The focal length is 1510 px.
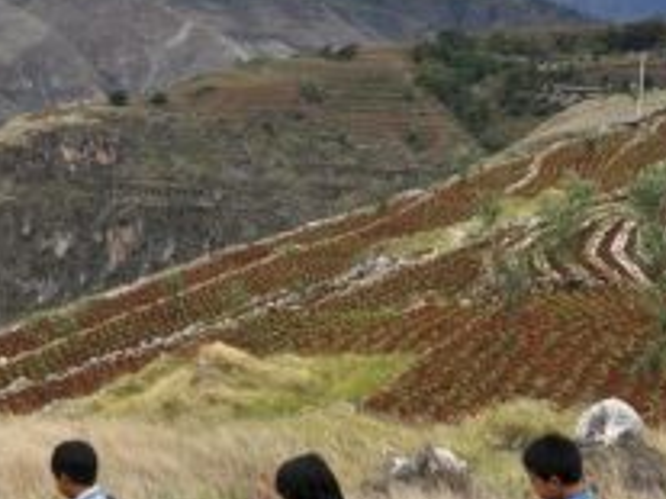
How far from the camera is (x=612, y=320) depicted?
34.8m

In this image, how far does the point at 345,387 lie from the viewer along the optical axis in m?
30.3

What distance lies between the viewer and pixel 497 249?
5123 centimetres

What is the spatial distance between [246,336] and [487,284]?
7936 mm

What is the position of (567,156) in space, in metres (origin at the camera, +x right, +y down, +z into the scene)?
(12.13, -4.82, 79.29)

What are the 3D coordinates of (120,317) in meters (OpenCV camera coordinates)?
(-7.75, 2.46, 54.58)

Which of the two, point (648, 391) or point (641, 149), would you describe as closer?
point (648, 391)

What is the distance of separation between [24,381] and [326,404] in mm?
18776

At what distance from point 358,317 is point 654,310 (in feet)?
32.3

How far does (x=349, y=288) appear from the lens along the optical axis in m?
49.7

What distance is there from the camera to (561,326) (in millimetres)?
34595

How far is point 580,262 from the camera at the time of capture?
47.1 m

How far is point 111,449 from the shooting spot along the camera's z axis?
659 inches

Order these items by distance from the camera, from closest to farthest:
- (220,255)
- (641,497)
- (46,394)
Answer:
1. (641,497)
2. (46,394)
3. (220,255)

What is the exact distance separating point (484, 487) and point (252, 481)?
2496 millimetres

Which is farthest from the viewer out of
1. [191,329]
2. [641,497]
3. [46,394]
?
[191,329]

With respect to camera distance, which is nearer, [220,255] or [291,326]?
[291,326]

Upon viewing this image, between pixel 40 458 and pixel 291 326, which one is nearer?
pixel 40 458

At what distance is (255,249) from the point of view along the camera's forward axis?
71372mm

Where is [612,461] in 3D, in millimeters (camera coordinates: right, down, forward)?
(2835, 2160, 15470)

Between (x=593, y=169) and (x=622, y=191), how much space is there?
10595 millimetres

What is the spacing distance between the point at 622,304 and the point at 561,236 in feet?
40.9

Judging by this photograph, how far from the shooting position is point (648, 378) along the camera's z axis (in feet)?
91.7
